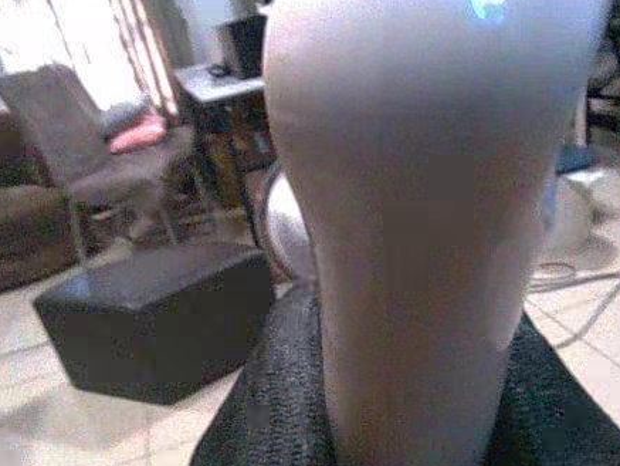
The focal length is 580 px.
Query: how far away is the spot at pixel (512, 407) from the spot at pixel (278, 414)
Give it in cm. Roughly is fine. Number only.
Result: 3
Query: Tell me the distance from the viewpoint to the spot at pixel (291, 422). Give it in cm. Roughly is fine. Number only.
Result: 6
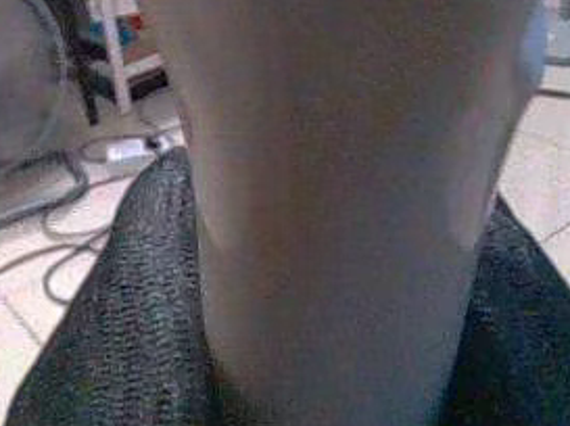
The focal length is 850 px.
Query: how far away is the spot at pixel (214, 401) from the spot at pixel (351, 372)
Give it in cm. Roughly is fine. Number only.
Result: 1
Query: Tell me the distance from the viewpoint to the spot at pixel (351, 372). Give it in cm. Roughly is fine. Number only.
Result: 6
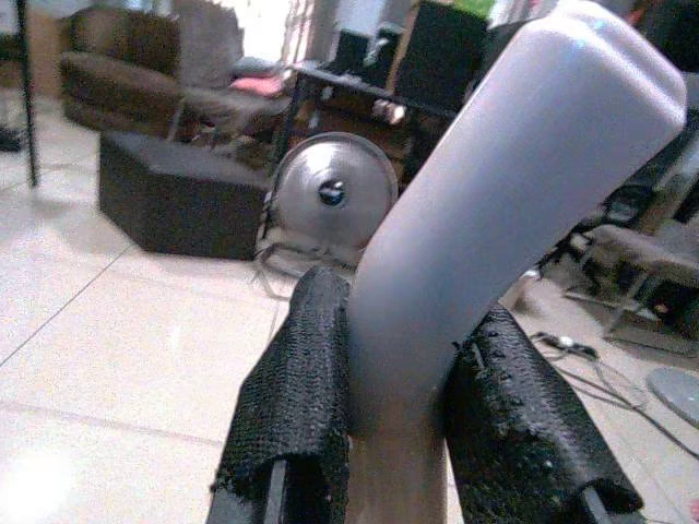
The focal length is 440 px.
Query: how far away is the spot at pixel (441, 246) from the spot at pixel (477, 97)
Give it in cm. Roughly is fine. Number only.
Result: 2
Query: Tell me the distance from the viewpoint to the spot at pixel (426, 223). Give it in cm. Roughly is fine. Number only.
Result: 7
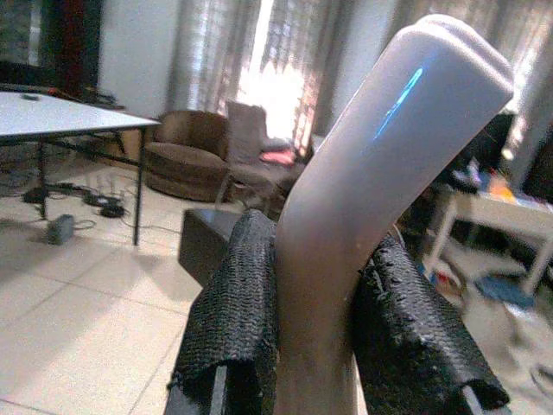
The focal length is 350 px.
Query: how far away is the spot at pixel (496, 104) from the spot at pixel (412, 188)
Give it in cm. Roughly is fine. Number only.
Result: 2
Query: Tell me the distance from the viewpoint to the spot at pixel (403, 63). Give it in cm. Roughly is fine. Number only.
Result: 7
